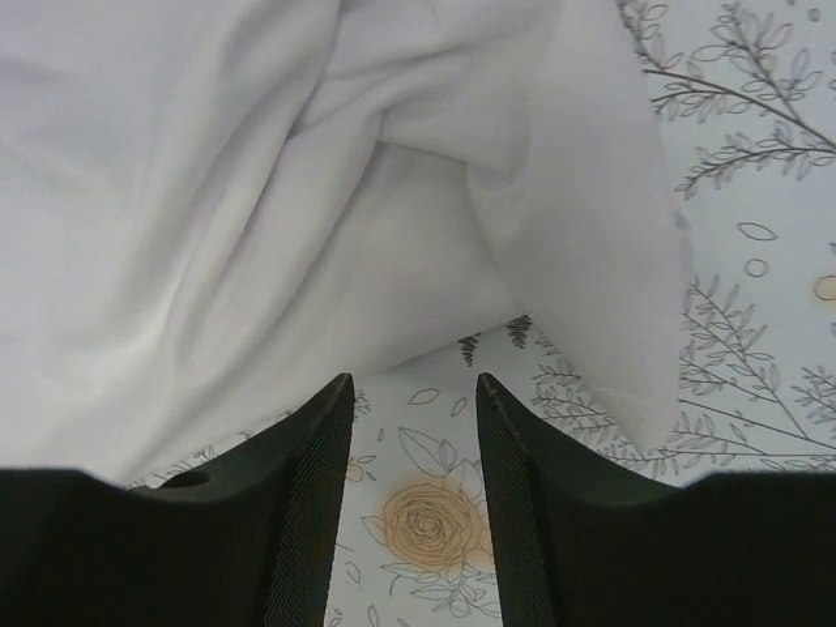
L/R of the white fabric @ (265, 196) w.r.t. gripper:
left
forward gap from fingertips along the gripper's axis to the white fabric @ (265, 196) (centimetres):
6.8
